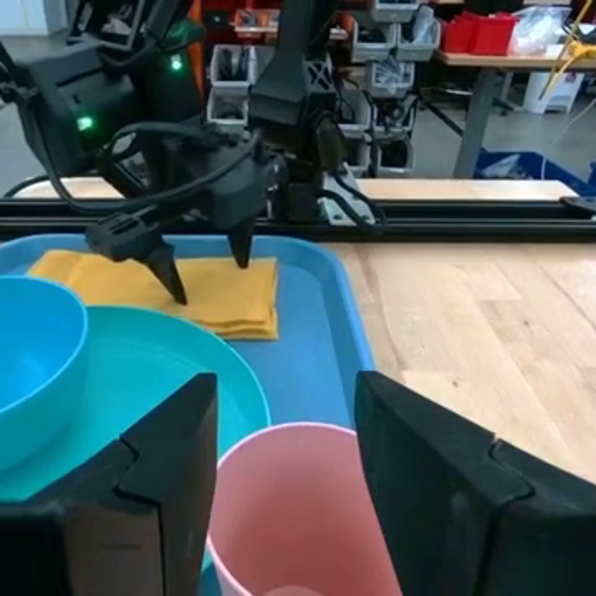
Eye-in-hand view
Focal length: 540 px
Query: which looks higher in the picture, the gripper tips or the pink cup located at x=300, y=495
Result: The gripper tips.
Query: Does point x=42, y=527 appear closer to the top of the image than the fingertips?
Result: No.
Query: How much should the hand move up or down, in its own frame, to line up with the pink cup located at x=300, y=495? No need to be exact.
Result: Down by 10 centimeters.
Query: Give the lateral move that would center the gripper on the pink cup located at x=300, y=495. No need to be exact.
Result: Right by 2 centimeters.
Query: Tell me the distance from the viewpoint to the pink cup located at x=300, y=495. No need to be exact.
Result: ~23 centimeters.
